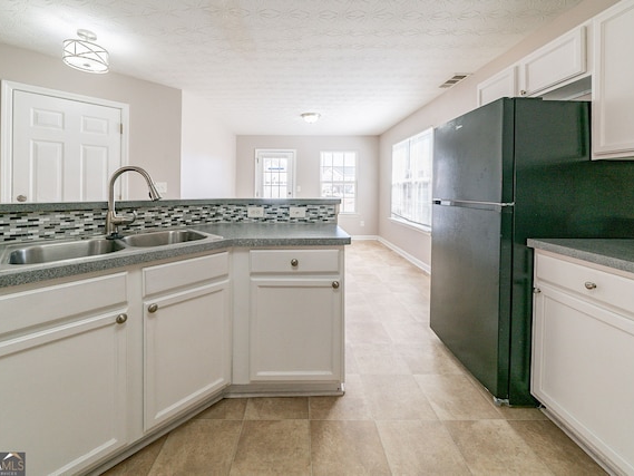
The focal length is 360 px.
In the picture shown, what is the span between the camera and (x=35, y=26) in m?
2.83

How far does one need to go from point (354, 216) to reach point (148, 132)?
5.06 metres

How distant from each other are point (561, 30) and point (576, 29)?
702 millimetres

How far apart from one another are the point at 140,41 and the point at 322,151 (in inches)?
212

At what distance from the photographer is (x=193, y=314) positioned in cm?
160

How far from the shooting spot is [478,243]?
78.2 inches

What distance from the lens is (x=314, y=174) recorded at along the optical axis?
8.26 meters

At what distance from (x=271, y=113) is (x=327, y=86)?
6.08 ft

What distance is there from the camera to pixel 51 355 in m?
1.14

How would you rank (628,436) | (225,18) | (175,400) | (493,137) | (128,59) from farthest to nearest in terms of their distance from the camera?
1. (128,59)
2. (225,18)
3. (493,137)
4. (175,400)
5. (628,436)

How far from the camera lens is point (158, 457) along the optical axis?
144 centimetres

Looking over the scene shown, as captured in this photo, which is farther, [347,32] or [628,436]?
[347,32]

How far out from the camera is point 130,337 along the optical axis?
1367mm

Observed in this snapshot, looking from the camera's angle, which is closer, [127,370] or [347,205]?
[127,370]

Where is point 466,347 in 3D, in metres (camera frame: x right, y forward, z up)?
(0.88, 2.16, -0.65)

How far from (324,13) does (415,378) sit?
100.0 inches

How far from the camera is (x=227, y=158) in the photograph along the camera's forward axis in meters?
7.22

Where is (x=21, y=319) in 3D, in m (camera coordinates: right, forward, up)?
(-0.88, 1.06, -0.24)

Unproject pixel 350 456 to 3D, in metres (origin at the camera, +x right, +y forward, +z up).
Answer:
(0.14, 1.48, -0.89)

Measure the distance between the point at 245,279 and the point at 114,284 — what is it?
63cm

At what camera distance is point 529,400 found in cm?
184

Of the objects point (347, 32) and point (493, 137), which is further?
point (347, 32)

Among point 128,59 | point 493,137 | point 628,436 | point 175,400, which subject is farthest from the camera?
point 128,59
